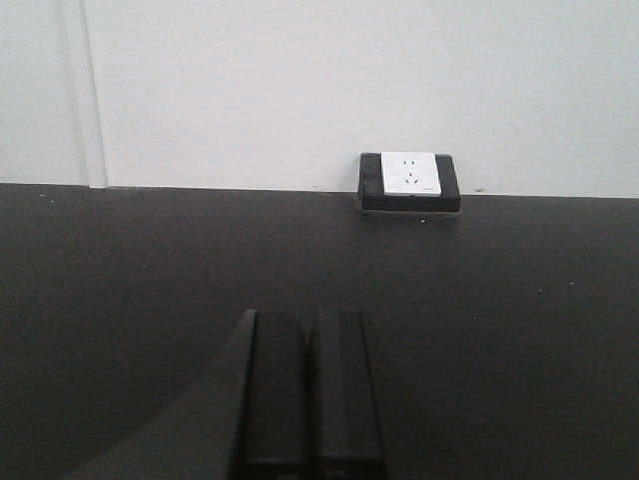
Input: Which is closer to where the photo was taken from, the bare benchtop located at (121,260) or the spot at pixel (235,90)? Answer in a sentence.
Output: Comparing the bare benchtop located at (121,260) with the spot at pixel (235,90), the nearer to the camera is the bare benchtop located at (121,260).
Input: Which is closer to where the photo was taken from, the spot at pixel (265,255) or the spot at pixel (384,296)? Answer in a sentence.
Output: Comparing the spot at pixel (265,255) with the spot at pixel (384,296), the nearer to the camera is the spot at pixel (384,296).
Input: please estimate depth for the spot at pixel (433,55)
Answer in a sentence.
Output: From the lens, the spot at pixel (433,55) is about 733 mm away.
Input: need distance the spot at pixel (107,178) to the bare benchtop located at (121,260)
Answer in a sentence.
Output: The vector from the spot at pixel (107,178) to the bare benchtop located at (121,260) has a length of 290 mm.
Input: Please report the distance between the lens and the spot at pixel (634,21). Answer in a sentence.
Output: Measured from the camera, the spot at pixel (634,21) is 713 mm away.
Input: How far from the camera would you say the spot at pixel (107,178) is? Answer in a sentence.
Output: The camera depth at the spot at pixel (107,178) is 808 mm.
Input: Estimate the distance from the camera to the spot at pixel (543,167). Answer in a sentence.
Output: The depth of the spot at pixel (543,167) is 798 mm.
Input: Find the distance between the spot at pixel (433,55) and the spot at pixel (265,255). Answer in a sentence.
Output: The 3D distance between the spot at pixel (433,55) and the spot at pixel (265,255) comes to 400 mm.
